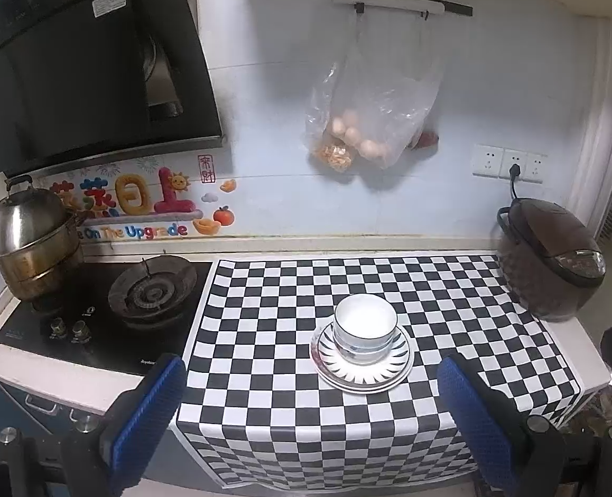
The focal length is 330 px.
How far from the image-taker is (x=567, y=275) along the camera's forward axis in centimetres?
53.9

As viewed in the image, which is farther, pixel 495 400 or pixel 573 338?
pixel 573 338

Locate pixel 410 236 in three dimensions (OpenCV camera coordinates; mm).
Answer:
(311, -38, 926)

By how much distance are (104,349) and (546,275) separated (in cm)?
103.6

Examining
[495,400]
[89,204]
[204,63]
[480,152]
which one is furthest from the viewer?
[89,204]

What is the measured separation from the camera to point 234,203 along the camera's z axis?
883 millimetres

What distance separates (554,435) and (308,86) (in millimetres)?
776

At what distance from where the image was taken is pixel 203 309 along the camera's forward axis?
73.5 centimetres

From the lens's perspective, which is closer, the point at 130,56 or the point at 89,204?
the point at 130,56

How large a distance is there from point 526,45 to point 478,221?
0.557 metres

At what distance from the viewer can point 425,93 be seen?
61.6cm

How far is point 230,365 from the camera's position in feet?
1.993

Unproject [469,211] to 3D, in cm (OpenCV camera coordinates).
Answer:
(48.6, -11.5, 87.3)

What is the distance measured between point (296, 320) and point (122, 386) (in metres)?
0.414

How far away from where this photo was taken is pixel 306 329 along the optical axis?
2.262 ft

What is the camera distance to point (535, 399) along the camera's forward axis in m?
0.484

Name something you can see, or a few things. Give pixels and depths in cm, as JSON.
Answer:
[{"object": "checkered cloth", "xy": [287, 327], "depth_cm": 69.7}, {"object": "gas hob", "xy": [150, 295], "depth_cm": 75.3}, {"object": "brown rice cooker", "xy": [552, 263], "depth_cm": 57.0}, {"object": "black hood", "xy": [71, 73], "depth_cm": 44.8}, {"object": "steel pot", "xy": [31, 242], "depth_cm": 58.6}]

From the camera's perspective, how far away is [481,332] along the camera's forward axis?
0.651 metres
